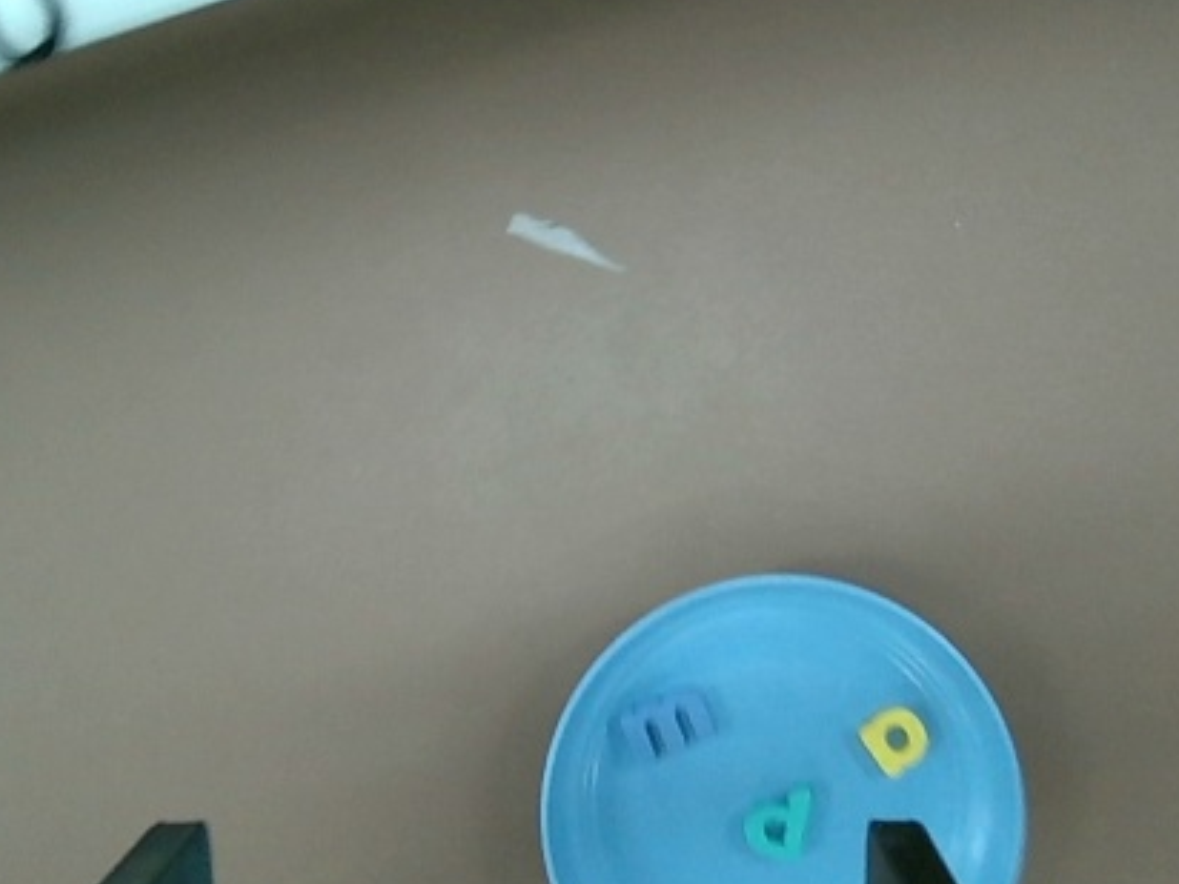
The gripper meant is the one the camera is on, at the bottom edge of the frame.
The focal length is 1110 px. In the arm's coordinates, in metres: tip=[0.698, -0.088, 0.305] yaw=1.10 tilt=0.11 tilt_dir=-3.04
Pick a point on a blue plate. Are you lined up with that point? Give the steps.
Blue plate: pixel (779, 713)
Spot straight below the gripper: (636, 576)
Gap right in the picture ~ 0.060 m
Gap up in the picture ~ -0.057 m
Picture right, in the arm's axes = (cos(yaw), sin(yaw)) = (cos(1.10), sin(1.10)) = (0.454, 0.891)
Picture up, in the arm's axes = (-sin(yaw), cos(yaw)) = (-0.891, 0.454)
Move = gap right * picture right + gap up * picture up = 0.060 * (0.454, 0.891) + (-0.057) * (-0.891, 0.454) = (0.078, 0.028) m
Target = tip + move = (0.698, -0.088) + (0.078, 0.028) = (0.776, -0.060) m
Distance to move = sqrt(0.078**2 + 0.028**2) = 0.083 m
Lined up (within 0.02 m)? 0.083 >= 0.02, so no
